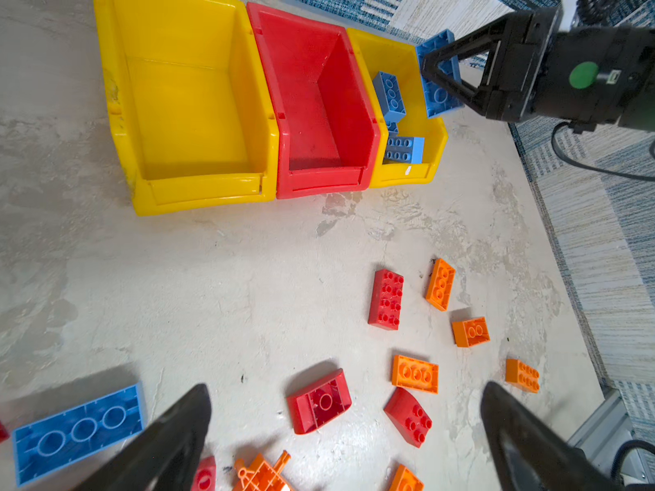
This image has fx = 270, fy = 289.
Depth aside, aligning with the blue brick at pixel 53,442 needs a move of 19.1 centimeters left and 10.5 centimeters down.
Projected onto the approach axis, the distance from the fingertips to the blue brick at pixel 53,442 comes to 4.1 centimeters.
